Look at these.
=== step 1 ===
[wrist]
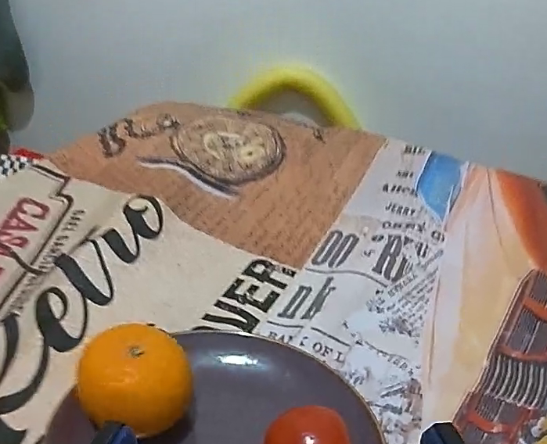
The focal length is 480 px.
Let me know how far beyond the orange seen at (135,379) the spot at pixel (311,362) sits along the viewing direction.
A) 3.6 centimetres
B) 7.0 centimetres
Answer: B)
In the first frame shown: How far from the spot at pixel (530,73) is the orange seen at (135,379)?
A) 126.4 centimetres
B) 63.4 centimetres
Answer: A)
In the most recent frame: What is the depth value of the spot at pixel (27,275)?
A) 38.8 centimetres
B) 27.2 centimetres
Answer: A)
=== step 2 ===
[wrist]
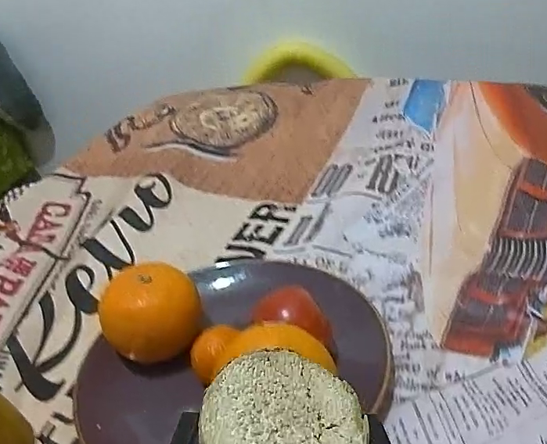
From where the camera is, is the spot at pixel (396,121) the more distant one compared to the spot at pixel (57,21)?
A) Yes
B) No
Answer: B)
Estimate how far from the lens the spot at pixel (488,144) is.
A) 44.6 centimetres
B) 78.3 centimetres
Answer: A)
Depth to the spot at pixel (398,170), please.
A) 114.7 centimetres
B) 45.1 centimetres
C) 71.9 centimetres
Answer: B)
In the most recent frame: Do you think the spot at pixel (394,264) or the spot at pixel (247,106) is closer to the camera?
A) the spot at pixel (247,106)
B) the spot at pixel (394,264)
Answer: B)
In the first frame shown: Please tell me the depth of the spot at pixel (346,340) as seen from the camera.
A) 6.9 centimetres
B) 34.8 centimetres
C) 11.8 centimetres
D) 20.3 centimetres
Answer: B)
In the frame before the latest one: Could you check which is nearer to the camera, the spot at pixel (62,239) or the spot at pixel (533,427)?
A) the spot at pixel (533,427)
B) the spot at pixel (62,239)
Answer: A)
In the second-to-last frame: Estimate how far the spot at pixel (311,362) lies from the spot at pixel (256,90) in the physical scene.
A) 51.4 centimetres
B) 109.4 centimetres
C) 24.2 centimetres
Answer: B)
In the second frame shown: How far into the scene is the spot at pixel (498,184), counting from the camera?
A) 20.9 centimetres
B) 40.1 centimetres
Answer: B)
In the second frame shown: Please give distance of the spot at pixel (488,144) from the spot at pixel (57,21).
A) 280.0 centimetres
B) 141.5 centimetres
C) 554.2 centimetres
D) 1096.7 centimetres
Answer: B)
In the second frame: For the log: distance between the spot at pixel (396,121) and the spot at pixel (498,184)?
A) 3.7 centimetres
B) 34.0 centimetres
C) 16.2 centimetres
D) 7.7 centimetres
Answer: C)
